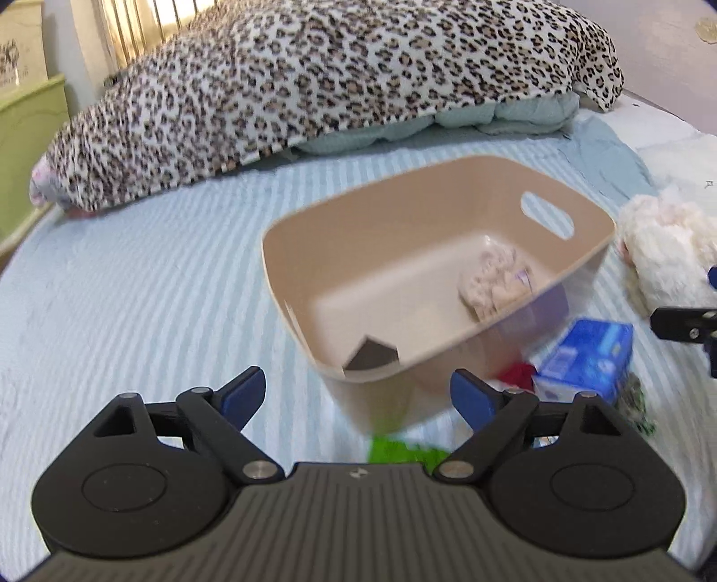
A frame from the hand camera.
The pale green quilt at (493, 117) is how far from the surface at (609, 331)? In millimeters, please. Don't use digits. Six hundred twenty millimetres.
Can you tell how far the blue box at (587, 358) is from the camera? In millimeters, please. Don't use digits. Two hundred twenty millimetres.
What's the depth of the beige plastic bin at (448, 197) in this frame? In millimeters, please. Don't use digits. Three hundred seventy-three millimetres.
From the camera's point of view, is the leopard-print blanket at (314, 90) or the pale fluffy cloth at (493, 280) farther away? The leopard-print blanket.
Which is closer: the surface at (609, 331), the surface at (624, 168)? The surface at (609, 331).
